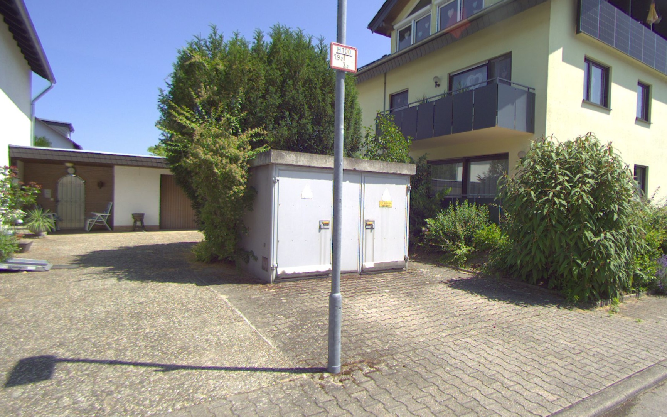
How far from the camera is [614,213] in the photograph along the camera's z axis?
566 centimetres

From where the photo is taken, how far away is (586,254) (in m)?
5.73

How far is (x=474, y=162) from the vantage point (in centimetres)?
1211

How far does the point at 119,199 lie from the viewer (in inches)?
578

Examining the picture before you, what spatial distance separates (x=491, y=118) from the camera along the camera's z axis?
30.1 feet

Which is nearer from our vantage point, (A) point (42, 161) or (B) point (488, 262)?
(B) point (488, 262)

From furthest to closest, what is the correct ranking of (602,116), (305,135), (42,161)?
(42,161), (602,116), (305,135)

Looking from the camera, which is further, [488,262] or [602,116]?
[602,116]

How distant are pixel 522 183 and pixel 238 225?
16.5ft

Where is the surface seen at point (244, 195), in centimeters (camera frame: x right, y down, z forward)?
(-159, -22, 688)

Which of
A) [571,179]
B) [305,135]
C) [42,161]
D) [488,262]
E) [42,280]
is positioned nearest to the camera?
[571,179]

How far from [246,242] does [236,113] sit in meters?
2.39

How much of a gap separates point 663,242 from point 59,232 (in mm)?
16929

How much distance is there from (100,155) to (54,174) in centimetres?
313

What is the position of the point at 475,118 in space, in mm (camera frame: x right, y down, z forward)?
(3676, -2244, 9659)

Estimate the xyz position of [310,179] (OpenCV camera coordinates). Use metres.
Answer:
(-0.39, -0.46, 6.47)

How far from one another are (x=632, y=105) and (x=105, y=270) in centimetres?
1663

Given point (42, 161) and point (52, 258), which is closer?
point (52, 258)

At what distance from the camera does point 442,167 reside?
13.3 meters

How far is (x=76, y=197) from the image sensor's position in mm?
15353

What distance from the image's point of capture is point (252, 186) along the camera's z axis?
688cm

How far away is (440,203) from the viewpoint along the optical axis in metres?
10.0

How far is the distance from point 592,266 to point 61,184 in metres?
17.3
